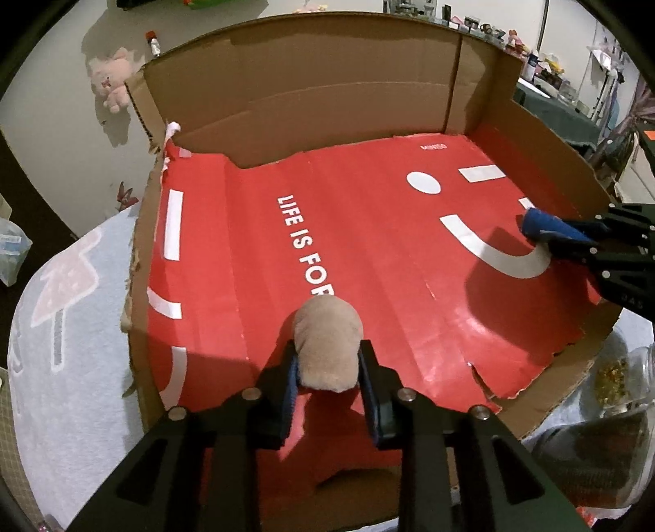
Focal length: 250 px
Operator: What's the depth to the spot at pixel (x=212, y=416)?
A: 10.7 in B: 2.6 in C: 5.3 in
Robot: B: 2.6 in
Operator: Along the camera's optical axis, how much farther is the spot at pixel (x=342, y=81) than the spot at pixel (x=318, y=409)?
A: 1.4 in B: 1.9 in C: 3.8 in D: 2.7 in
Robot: B: 1.9 in
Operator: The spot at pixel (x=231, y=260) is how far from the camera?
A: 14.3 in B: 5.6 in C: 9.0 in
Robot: B: 5.6 in
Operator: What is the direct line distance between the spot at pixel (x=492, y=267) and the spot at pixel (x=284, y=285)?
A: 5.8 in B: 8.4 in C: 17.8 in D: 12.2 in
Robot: A: 5.8 in
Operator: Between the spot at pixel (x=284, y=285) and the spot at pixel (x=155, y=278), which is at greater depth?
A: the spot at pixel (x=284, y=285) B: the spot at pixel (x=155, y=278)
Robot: A: the spot at pixel (x=284, y=285)
